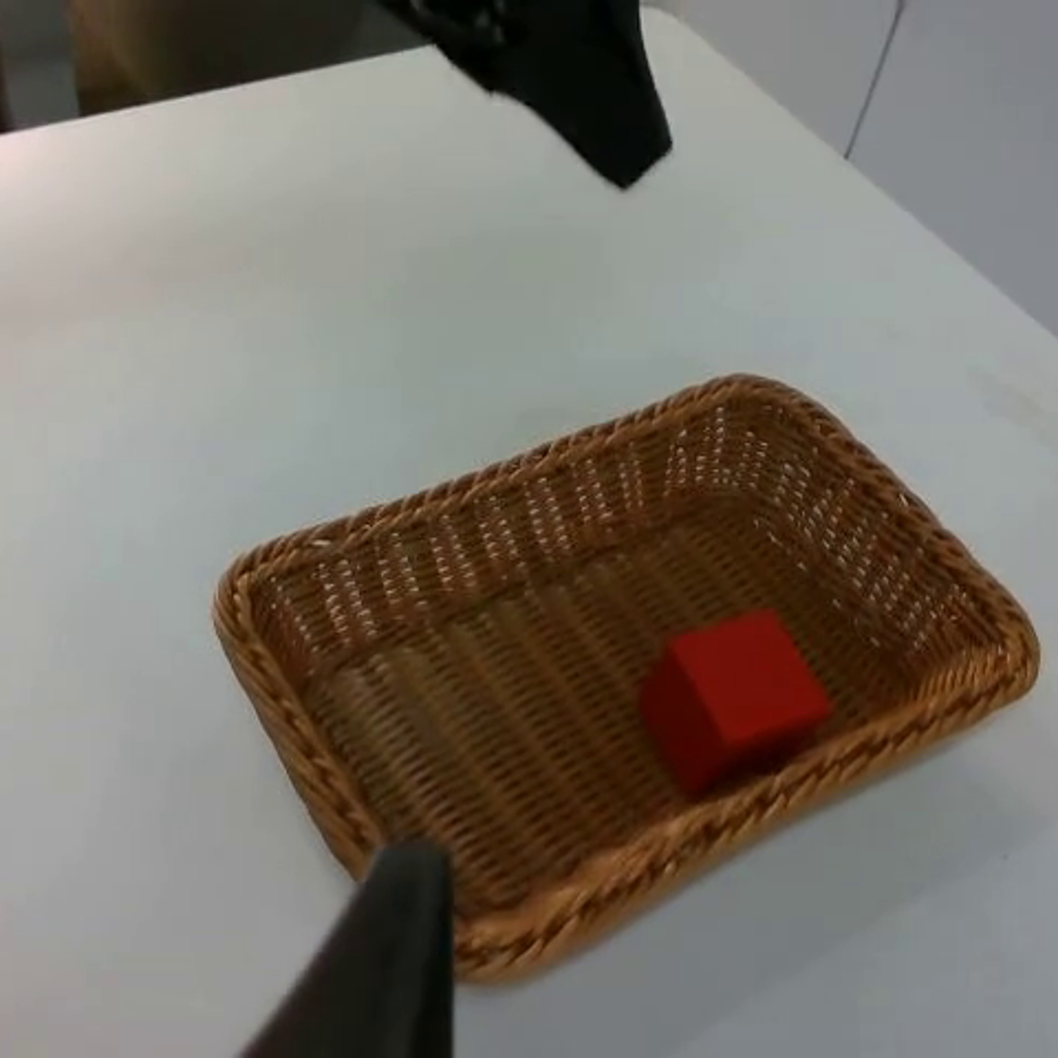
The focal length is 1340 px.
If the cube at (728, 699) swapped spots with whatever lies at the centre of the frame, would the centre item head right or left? right
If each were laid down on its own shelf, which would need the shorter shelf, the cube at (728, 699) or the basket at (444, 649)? the cube
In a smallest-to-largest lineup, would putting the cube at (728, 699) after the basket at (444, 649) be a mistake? yes
